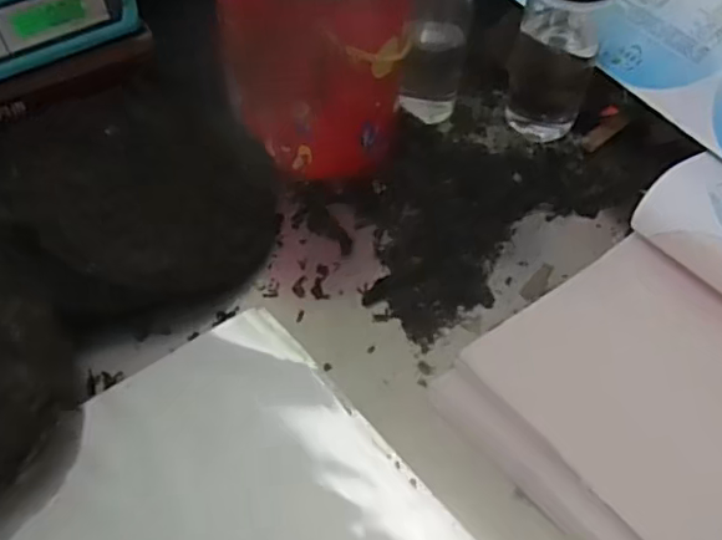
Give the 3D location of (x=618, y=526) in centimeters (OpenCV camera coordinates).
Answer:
(16.8, 16.8, 45.4)

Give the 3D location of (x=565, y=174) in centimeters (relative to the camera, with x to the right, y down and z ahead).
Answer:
(19.9, -9.2, 68.1)

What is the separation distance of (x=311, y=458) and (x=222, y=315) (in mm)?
144

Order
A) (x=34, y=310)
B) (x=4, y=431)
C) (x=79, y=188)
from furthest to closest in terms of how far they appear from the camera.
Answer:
(x=79, y=188)
(x=34, y=310)
(x=4, y=431)

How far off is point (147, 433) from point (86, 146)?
0.824 feet

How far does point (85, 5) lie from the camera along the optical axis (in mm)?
633

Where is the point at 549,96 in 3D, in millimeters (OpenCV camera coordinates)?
(207, -190, 773)

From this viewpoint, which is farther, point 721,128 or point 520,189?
point 520,189

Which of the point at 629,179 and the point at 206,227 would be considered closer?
the point at 206,227

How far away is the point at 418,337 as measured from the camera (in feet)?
1.826

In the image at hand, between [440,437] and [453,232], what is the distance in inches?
8.02

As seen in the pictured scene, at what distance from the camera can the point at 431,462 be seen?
0.485 meters

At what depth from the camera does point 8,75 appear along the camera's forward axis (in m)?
0.622

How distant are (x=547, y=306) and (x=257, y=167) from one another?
0.281 m

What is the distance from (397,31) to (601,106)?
265 millimetres

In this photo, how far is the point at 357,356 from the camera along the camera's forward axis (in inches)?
21.36

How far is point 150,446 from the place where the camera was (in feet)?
1.586

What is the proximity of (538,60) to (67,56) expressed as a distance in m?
0.468

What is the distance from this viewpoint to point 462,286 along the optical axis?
0.589 m

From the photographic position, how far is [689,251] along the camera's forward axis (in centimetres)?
57.1

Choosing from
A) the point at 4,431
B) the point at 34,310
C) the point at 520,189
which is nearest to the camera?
the point at 4,431

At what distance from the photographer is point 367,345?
0.550m
